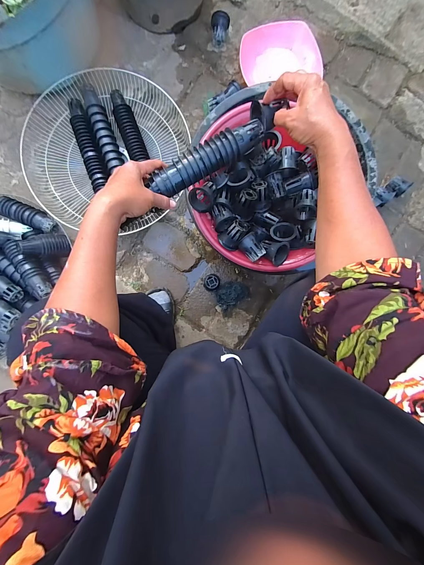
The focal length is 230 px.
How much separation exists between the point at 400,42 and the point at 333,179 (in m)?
0.853

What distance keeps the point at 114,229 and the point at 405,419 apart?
325 mm

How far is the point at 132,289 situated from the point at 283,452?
60.2 centimetres

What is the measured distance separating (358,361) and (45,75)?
2.980 feet

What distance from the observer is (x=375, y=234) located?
0.859 feet

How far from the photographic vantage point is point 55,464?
0.167 metres

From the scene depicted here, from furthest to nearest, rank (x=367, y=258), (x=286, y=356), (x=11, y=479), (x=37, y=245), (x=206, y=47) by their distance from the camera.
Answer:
(x=206, y=47)
(x=37, y=245)
(x=286, y=356)
(x=367, y=258)
(x=11, y=479)

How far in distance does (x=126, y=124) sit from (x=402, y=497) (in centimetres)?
82.5

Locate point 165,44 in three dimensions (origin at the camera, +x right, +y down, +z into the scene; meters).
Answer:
(-0.138, -0.709, 0.697)

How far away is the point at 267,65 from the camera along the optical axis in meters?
0.702

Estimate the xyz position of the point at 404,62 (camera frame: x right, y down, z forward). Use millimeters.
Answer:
(587, -671, 713)

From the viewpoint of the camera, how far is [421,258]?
0.751 metres

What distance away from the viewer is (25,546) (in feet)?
0.438

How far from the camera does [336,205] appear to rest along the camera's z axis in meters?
0.284

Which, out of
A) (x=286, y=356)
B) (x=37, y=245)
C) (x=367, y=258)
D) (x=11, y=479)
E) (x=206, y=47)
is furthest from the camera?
(x=206, y=47)

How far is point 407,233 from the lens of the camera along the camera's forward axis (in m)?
0.747

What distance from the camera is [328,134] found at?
28.8cm

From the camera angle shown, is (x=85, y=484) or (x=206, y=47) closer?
(x=85, y=484)

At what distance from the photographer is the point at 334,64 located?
721mm

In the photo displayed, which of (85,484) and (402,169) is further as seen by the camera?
(402,169)

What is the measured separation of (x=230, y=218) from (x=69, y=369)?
38.2cm

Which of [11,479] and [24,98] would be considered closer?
[11,479]

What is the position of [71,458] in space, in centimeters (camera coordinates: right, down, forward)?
(-10.6, 13.3, 17.6)
